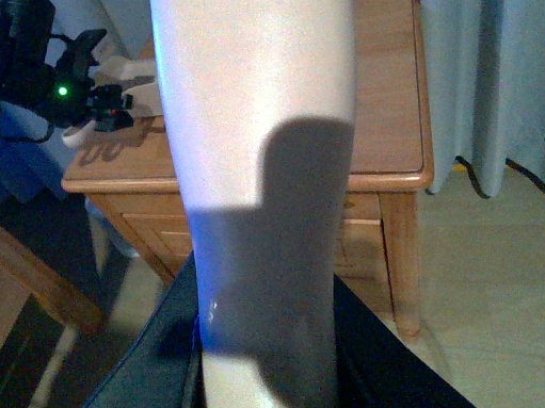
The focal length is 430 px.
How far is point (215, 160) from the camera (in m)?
0.07
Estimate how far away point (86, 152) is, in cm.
64.5
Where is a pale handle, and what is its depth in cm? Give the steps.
Pixel: (246, 58)
Endpoints: (173, 157), (352, 142)
Size in pixels = √((352 − 173)² + (157 − 142)²) = 180 px
True size ≈ 3.1 cm
Depth = focal length × true size / size in pixels = 430 × 3.1 / 180 = 7.4 cm
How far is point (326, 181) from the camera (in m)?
0.07
